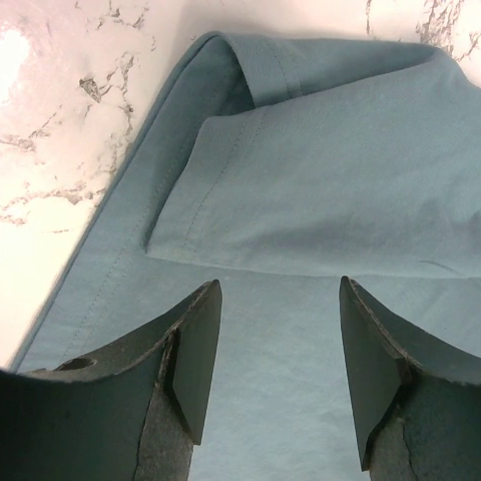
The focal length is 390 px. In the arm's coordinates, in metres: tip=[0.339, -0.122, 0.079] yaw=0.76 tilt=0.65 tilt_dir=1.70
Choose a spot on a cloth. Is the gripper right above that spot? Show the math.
Cloth: at (293, 165)
Spot straight below the gripper: (229, 237)
Gap right in the image ≈ 0.035 m
Gap up in the image ≈ 0.034 m
Image right, in the arm's axes = (cos(yaw), sin(yaw)) = (cos(0.76), sin(0.76)) = (0.725, 0.689)
Image up, in the arm's axes = (-sin(yaw), cos(yaw)) = (-0.689, 0.725)
Move = gap right × image right + gap up × image up = 0.035 × (0.725, 0.689) + 0.034 × (-0.689, 0.725) = (0.002, 0.049) m
Target = tip + move = (0.339, -0.122) + (0.002, 0.049) = (0.341, -0.073) m
Length of the move = √(0.002² + 0.049²) = 0.049 m
Lined up (within 0.02 m)? 0.049 ≥ 0.02, so no
